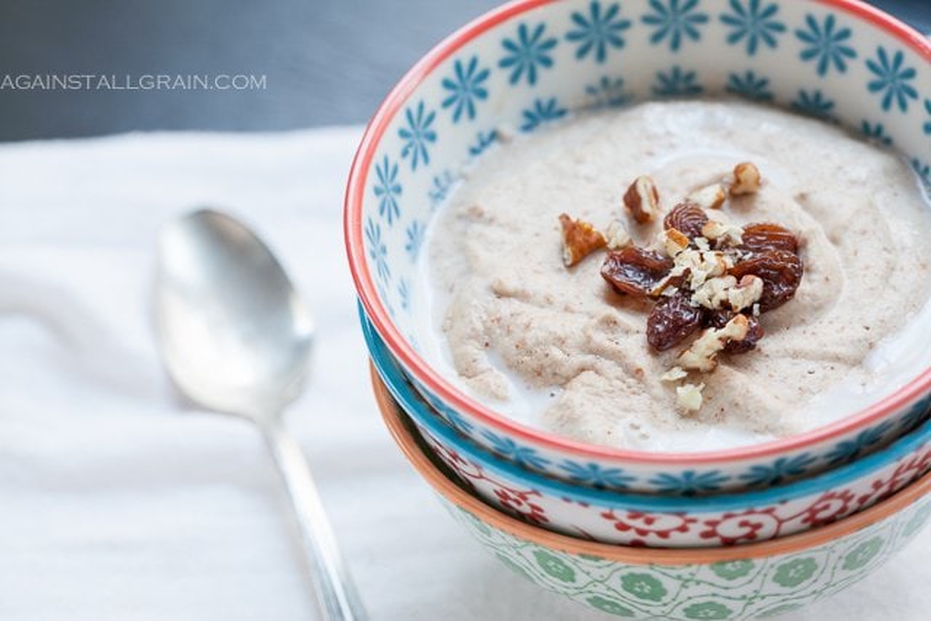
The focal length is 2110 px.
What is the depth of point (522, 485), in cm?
38.6
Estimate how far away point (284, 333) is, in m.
0.523
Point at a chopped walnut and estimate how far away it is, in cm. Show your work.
Location: (713, 345)
Edge pixels: (682, 367), (746, 319)
Apparent span = √((746 - 682)² + (367 - 319)²) = 80 px
Physical span ≈ 1.5 cm
Depth = focal length · physical span / apparent span = 2110 · 1.5 / 80 = 39.6 cm
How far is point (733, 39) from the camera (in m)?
0.471
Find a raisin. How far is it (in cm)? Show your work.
Location: (773, 275)
Edge pixels: (739, 262), (797, 285)
Apparent span = √((797 - 739)² + (285 - 262)²) = 62 px
Physical span ≈ 1.2 cm
Depth = focal length · physical span / apparent span = 2110 · 1.2 / 62 = 40.8 cm
